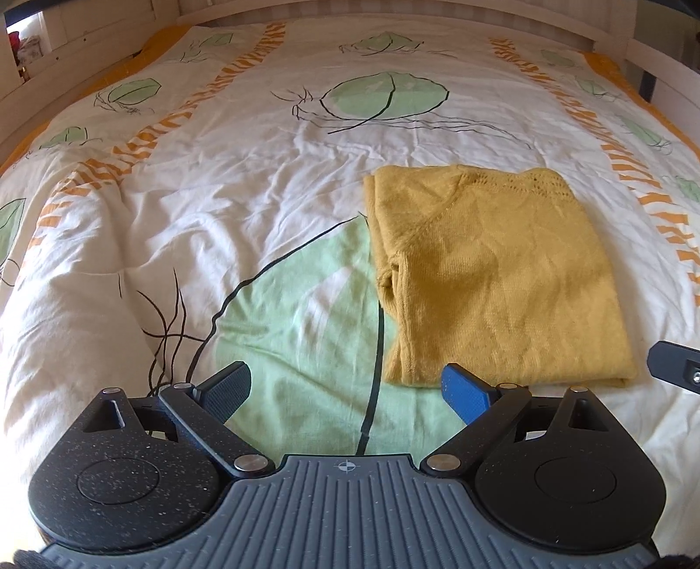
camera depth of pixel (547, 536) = 1.4 inches
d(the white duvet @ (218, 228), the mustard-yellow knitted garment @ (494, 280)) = 9.5 inches
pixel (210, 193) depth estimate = 13.1 inches
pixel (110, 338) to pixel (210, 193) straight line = 8.2 inches
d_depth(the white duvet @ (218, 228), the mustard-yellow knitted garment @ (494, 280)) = 2.9 inches
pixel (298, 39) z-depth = 35.1 inches
